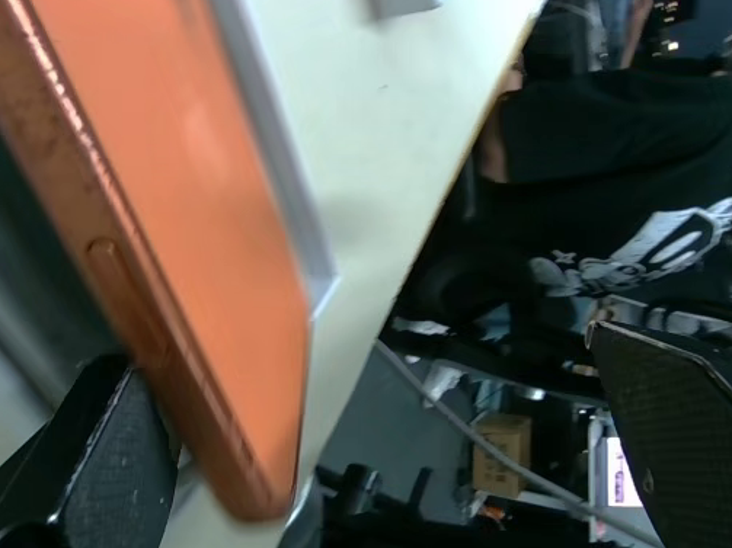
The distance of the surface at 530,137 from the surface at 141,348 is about 35.1in.
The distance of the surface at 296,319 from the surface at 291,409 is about 1.3in.
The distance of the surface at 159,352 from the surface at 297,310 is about 3.1in.
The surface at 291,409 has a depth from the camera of 4.5in.
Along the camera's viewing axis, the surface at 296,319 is 5.7in out.
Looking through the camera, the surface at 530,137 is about 35.1in away.
